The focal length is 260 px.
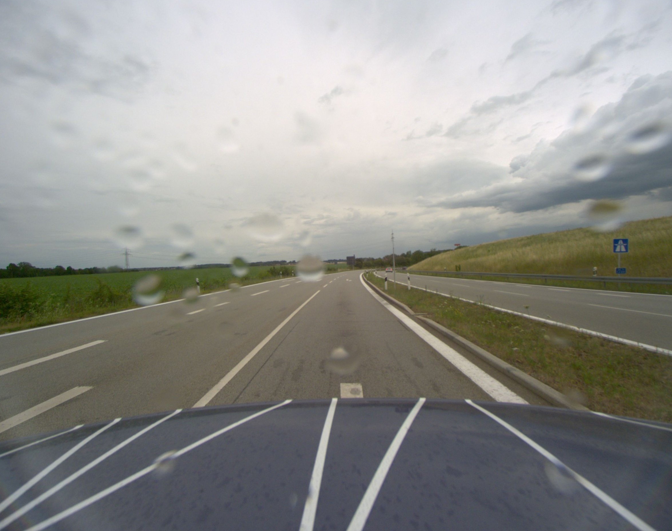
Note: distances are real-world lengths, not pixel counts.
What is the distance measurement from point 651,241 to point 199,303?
3685cm

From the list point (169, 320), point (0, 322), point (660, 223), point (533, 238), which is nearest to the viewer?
point (169, 320)

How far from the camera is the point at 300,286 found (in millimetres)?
22320

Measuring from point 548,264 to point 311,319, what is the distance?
28169mm

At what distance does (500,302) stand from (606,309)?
3.16m

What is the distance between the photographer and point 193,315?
9.22m

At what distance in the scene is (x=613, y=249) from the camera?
15.1 meters

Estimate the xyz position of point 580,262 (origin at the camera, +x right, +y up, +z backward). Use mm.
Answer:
(22114, 223, -23600)

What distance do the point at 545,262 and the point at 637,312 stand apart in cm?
2170

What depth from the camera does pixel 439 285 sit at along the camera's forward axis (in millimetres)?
20329

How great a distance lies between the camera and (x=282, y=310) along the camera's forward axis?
9888 millimetres

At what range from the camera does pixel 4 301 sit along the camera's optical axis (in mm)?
9845

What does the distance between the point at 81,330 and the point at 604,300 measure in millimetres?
19290

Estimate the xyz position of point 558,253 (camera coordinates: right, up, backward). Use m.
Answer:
(24.41, 1.28, -28.70)

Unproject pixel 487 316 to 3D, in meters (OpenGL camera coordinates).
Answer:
(4.44, -1.51, -7.62)

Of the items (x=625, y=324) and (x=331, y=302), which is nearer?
(x=625, y=324)

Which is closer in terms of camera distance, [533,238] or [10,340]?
[10,340]

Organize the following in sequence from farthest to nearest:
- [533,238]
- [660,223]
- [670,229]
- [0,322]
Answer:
[533,238], [660,223], [670,229], [0,322]

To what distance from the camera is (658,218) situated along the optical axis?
3752 centimetres

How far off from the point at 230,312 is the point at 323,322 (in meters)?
4.08

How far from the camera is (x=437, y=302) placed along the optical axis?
1070 cm

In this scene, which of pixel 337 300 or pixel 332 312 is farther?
pixel 337 300

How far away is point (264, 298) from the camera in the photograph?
46.2 ft
